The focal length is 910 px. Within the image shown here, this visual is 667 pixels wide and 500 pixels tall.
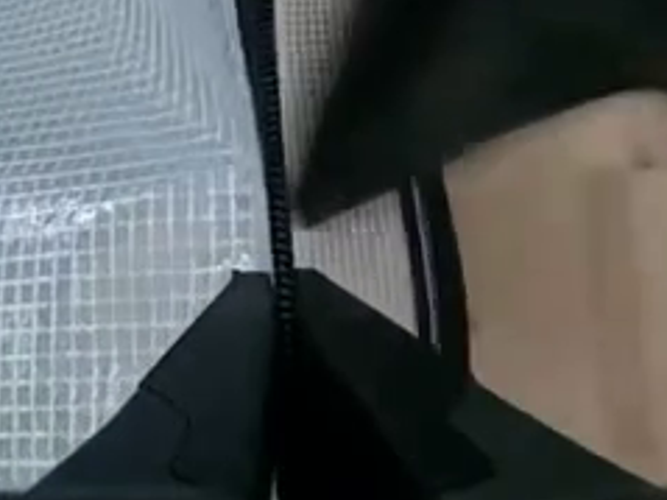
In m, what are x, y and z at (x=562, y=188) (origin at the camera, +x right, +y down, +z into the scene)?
(0.067, -0.019, 0.283)

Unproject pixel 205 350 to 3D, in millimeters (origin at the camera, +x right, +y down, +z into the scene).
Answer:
(-11, 9, 80)

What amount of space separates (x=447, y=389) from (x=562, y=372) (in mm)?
197

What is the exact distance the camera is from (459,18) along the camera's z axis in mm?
160

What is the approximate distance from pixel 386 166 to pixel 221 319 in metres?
0.095

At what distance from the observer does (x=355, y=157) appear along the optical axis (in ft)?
0.572

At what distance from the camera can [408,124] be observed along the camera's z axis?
0.556ft

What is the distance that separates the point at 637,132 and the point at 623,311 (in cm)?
5.8

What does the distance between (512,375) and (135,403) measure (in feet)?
0.669

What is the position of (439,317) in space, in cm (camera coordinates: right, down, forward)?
(2.9, 1.8, 26.4)

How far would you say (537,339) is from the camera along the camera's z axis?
267 millimetres

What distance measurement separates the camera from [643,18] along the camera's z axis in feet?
0.486

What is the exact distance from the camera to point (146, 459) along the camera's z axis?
0.062 m

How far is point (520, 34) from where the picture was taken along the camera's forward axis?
0.156 m

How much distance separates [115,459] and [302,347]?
2.9 cm

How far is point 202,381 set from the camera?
74 millimetres

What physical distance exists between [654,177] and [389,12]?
150 mm

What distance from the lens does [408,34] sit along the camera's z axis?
0.165 m

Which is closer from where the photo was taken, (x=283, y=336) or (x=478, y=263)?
(x=283, y=336)
